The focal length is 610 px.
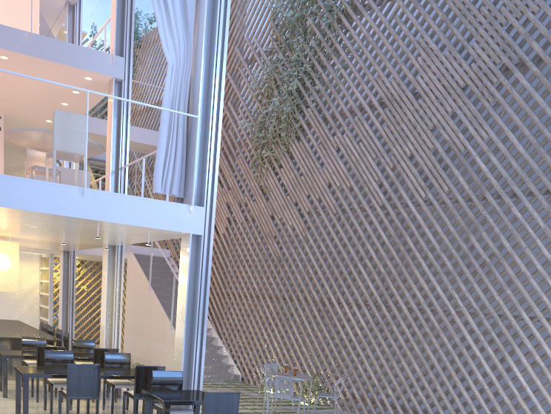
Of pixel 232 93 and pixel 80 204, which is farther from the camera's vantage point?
pixel 232 93

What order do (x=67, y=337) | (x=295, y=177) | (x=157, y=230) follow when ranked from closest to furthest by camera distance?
(x=157, y=230)
(x=67, y=337)
(x=295, y=177)

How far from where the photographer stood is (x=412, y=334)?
4754 mm

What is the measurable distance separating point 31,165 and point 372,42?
9.26 feet

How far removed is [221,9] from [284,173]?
7.54ft

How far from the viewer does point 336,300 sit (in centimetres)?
550

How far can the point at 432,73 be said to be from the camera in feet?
16.7

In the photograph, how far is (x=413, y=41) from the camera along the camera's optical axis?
17.4 feet

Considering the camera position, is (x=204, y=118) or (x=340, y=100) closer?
(x=204, y=118)

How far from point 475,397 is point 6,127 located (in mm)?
6149

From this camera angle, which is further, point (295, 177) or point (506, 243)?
point (295, 177)

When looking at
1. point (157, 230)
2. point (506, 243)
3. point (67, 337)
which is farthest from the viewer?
point (67, 337)

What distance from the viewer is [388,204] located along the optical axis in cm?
516

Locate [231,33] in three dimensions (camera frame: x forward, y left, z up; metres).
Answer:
(7.59, 0.49, 1.70)

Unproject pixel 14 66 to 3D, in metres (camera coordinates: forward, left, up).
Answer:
(5.68, 2.16, 1.08)

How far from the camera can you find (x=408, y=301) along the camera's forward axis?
15.9 feet

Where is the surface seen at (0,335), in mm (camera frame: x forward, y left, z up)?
(5173, 2391, -1038)

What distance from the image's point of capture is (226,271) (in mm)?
6886

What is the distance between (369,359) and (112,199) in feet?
13.2

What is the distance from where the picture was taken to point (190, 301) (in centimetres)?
400

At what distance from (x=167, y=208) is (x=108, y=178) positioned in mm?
1961

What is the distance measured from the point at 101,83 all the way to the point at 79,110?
3.29 ft

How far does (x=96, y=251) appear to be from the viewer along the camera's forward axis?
7.51m
